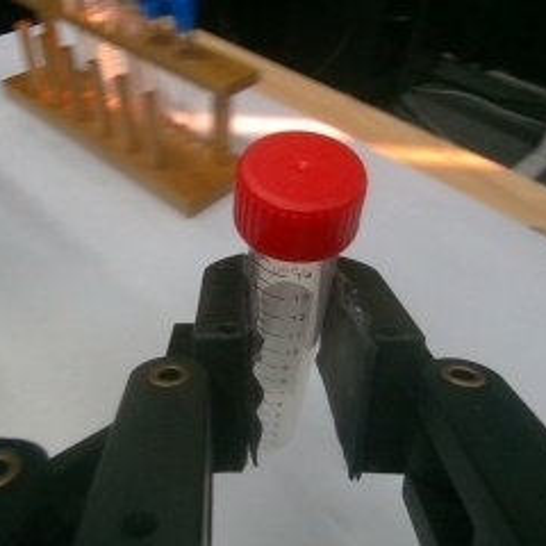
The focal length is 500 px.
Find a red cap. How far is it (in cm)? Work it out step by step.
Location: (301, 174)
Edges: (235, 196), (362, 196)
Apparent span = 362 − 235 = 127 px
Actual span ≈ 1.6 cm
Distance = focal length × actual span ÷ apparent span = 500 × 1.6 ÷ 127 = 6.3 cm
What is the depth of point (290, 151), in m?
0.067
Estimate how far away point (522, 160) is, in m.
1.577
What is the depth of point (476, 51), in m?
1.946
